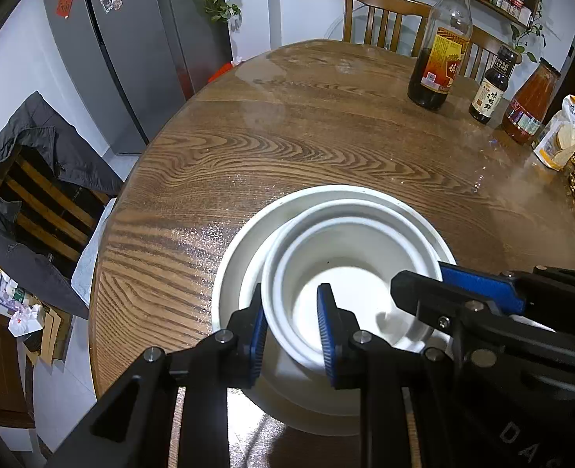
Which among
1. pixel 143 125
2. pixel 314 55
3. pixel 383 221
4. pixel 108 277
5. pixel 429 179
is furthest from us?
pixel 143 125

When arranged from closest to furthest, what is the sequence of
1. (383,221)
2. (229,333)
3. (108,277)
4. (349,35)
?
(229,333), (383,221), (108,277), (349,35)

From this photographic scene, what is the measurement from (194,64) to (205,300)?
1124mm

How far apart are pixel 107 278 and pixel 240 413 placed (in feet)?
0.542

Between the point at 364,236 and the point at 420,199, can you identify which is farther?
the point at 420,199

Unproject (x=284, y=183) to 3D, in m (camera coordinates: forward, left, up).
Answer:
(0.216, 0.002, 0.046)

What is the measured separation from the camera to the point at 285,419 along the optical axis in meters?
0.086

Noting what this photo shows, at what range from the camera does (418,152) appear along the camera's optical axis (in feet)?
0.768

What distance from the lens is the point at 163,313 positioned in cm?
16.3

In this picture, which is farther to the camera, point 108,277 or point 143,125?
point 143,125

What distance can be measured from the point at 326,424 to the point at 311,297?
0.079 m

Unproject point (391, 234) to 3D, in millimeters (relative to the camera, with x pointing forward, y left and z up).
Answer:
(116, -54, 0)

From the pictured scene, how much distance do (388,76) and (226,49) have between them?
3.758ft

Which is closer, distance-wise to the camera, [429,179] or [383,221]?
[383,221]

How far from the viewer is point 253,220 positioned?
13.2 cm

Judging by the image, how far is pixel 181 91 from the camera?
33.52 inches

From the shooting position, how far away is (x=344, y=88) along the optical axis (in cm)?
29.7

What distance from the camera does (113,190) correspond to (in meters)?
0.643

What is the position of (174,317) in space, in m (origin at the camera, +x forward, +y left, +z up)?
(0.162, 0.087, -0.064)

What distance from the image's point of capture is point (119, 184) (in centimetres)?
67.0

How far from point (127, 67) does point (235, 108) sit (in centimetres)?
100.0

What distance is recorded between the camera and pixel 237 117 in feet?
0.873

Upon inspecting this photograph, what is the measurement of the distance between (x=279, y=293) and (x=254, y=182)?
0.136 metres
